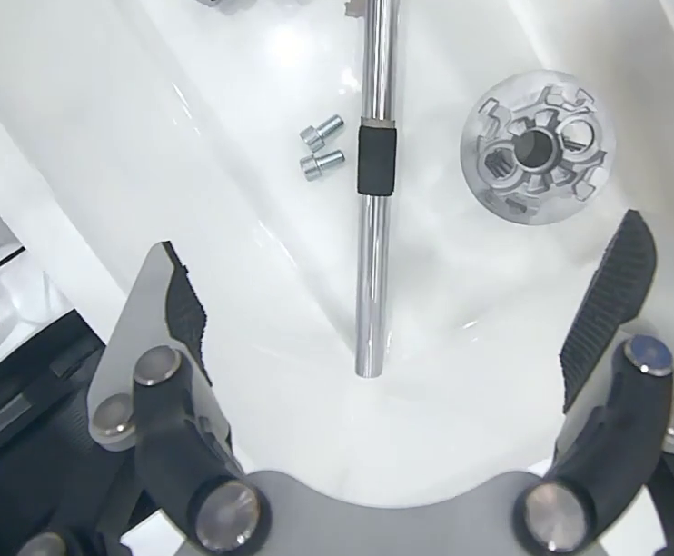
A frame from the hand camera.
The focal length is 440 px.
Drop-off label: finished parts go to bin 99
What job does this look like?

Picking up or sorting mechanical parts

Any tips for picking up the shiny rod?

Close the jaws squarely around the black sleeve, since the bare polished metal could slip.

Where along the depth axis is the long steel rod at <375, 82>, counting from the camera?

197 millimeters

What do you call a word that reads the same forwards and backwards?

It's called a palindrome, like "level".

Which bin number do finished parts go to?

Bin 99

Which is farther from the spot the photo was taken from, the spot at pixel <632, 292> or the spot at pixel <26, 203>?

the spot at pixel <26, 203>

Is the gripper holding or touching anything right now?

No, the jaws are open and not holding anything.

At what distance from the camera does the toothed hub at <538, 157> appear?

145 millimeters

